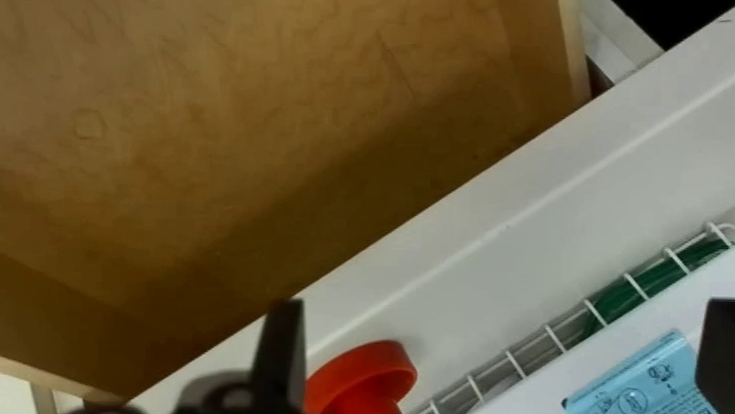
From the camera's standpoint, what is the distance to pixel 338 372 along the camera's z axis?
0.429 meters

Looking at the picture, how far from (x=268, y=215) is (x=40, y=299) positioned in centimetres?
17.6

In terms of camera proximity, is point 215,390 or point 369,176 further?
point 369,176

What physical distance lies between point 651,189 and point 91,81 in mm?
339

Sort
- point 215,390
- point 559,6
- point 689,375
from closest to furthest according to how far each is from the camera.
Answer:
point 215,390 < point 559,6 < point 689,375

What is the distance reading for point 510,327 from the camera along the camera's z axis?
524 millimetres

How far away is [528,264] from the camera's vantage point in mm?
459

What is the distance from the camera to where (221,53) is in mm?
439

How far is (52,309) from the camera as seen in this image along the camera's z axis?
19.47 inches

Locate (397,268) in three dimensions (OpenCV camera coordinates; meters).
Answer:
(0.017, 0.036, 0.419)

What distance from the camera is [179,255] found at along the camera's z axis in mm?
567

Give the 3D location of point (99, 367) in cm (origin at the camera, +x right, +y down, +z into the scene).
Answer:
(-18.7, 11.2, 50.4)

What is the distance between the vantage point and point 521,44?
0.514 m

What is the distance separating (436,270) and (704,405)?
0.215 m

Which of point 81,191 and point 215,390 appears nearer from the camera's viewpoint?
point 215,390

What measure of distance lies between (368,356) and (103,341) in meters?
0.218

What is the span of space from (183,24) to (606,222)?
0.282 meters

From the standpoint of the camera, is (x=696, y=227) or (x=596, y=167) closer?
(x=596, y=167)

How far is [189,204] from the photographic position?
52.5cm

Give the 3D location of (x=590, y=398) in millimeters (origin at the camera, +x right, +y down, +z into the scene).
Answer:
(154, 133, 502)

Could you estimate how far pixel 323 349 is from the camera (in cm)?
41.9

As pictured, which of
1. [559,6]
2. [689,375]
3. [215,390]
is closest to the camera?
[215,390]

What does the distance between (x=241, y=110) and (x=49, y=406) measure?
9.11 inches
